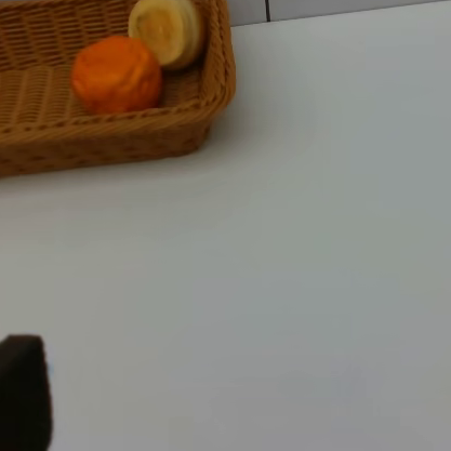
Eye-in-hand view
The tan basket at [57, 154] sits 17.2 in from the gripper's fingertips.
